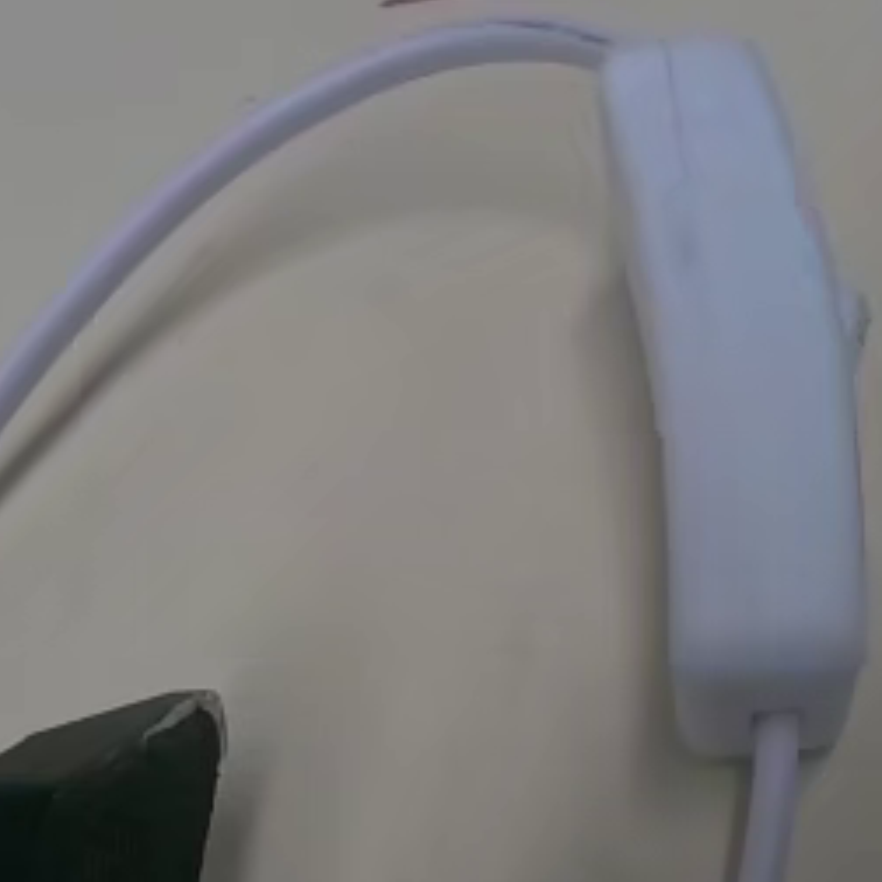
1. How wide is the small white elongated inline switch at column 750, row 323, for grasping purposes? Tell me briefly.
Around 15 mm across.
